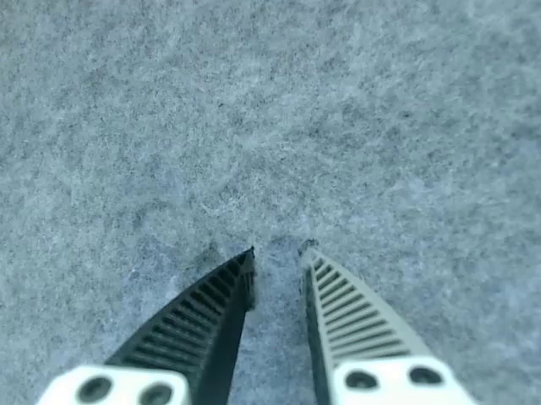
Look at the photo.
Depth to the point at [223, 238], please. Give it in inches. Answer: The depth is 5.5 inches.
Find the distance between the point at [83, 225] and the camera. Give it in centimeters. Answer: 16.8 centimeters or so.
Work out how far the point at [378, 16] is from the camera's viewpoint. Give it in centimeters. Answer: That's 11.8 centimeters.
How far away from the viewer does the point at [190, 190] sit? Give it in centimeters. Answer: Roughly 14.6 centimeters.
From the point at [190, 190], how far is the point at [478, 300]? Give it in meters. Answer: Best guess: 0.102 meters.
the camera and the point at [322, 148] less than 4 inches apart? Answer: No
